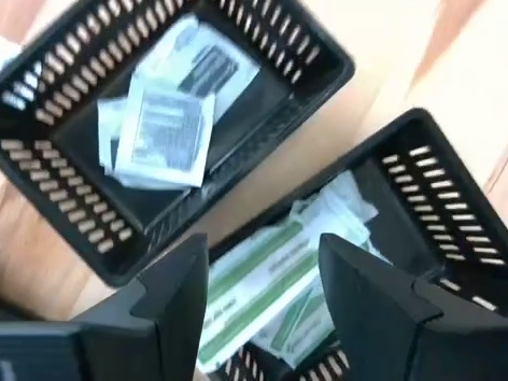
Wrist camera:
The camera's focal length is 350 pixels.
**what's the in-plane offset to the white packet near (196, 62) from the tool tip's line
Use cm. No need to be exact.**
left 3 cm, then up 6 cm

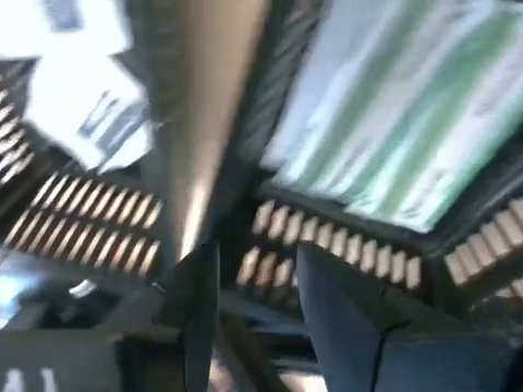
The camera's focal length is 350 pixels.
**what's the in-plane offset to the pale green packet near (352, 88) from the tool tip's line
Use cm. No need to be exact.**
right 3 cm, then up 5 cm

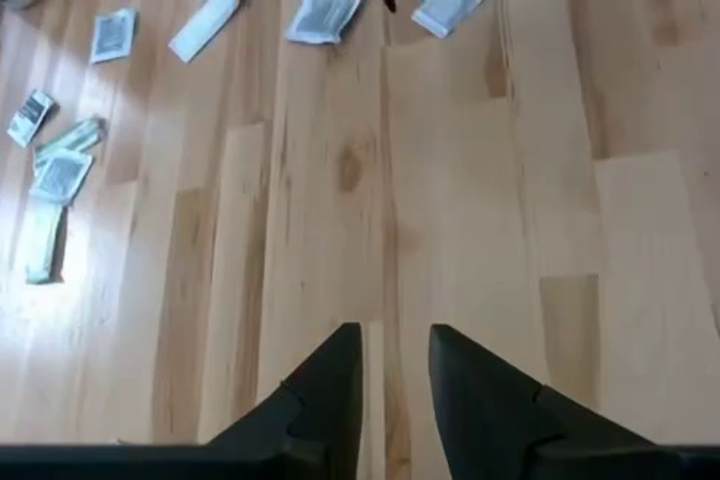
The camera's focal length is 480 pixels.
**what's the in-plane offset to the thin white packet near (198, 37) from the tool tip's line
Use cm. No need to be exact.**
left 16 cm, then up 11 cm

